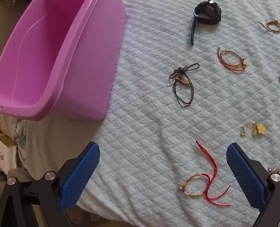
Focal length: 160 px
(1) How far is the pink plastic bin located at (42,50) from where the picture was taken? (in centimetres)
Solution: approximately 34.8 centimetres
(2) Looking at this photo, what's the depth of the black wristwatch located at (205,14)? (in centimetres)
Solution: approximately 31.2 centimetres
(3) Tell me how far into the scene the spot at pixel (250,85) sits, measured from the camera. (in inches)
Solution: approximately 10.2 inches
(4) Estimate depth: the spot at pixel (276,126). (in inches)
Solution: approximately 8.9 inches
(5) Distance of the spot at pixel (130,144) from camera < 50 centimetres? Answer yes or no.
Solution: yes
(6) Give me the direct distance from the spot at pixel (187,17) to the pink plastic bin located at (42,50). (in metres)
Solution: approximately 0.397 metres
